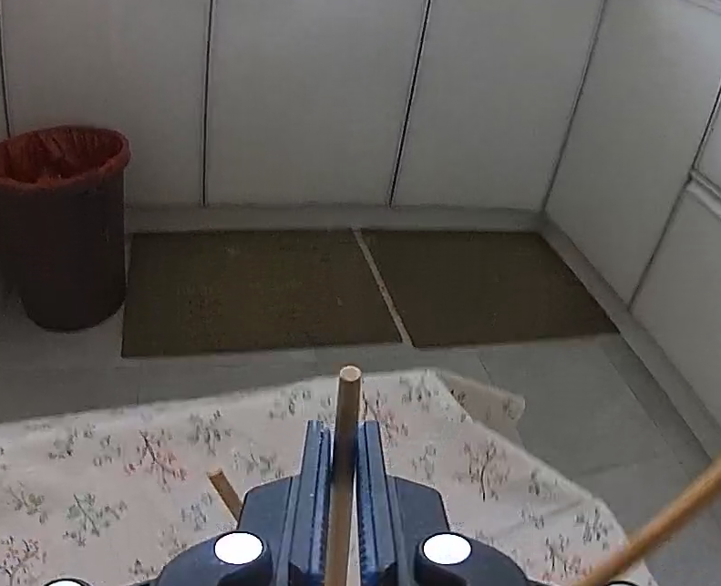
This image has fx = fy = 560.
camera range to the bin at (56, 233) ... 770 millimetres
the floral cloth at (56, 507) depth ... 381 millimetres
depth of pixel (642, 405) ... 970 millimetres
